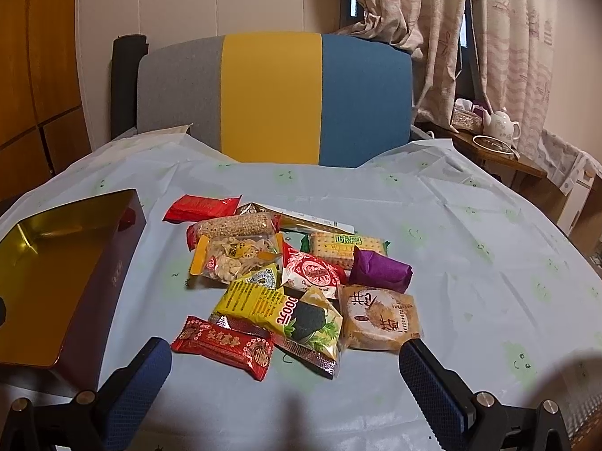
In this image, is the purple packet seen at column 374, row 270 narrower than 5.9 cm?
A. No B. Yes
B. Yes

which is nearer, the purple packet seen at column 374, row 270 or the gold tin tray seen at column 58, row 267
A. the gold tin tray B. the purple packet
B. the purple packet

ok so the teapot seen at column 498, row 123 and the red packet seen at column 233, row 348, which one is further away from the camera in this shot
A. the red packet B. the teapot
B. the teapot

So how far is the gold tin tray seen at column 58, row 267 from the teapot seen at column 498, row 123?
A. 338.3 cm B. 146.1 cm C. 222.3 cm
B. 146.1 cm

